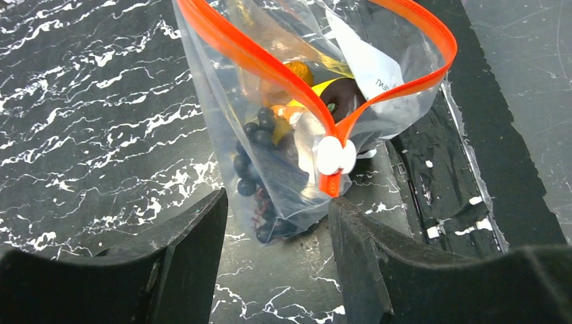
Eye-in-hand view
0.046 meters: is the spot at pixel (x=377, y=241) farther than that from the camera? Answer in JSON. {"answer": true}
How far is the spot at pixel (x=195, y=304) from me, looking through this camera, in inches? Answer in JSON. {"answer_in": 4}
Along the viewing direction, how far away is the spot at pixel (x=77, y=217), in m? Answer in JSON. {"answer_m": 0.44}
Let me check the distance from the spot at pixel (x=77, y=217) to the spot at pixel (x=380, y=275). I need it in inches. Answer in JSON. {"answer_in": 20}
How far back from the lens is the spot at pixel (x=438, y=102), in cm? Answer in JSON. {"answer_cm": 34}
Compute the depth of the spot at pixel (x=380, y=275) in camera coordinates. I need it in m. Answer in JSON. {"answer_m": 0.07}
